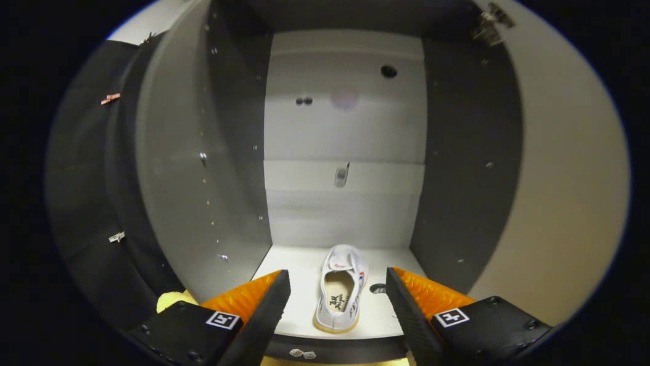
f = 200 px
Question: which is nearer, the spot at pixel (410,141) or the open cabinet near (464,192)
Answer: the open cabinet near (464,192)

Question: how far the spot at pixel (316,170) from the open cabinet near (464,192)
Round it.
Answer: roughly 28 cm

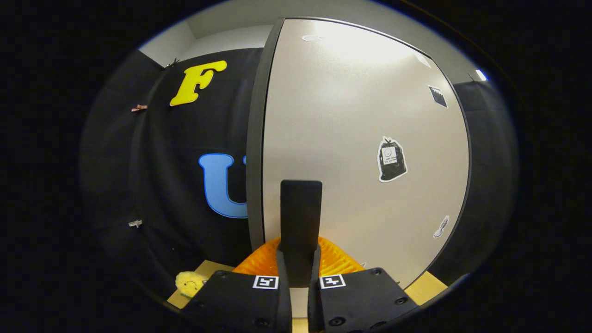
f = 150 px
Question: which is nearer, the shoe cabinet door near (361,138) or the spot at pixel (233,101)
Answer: the shoe cabinet door near (361,138)

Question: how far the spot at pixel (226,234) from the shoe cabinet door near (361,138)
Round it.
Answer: roughly 71 cm

